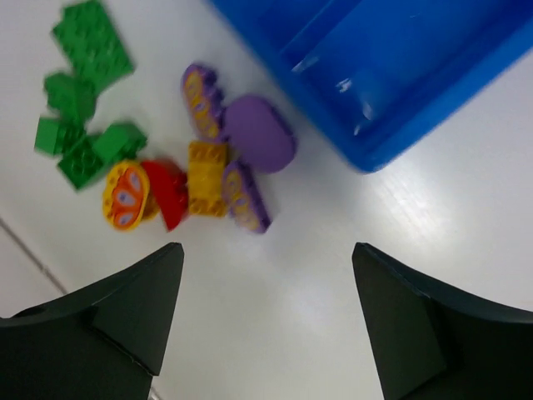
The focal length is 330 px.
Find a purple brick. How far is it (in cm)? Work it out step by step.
Pixel: (241, 195)
Edge pixels: (229, 165), (257, 233)
Size in pixels = √((257 − 229)² + (233 − 165)²) = 74 px
Real size ≈ 5.8 cm
Distance = focal length × real size ÷ size in pixels = 330 × 5.8 ÷ 74 = 25.9 cm
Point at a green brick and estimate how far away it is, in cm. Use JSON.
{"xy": [86, 35], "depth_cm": 26.5}
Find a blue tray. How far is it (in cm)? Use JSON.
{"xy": [376, 70], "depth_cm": 24.5}
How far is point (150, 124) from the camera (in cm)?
29.1
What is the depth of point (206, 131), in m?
0.254
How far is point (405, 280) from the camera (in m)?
0.097
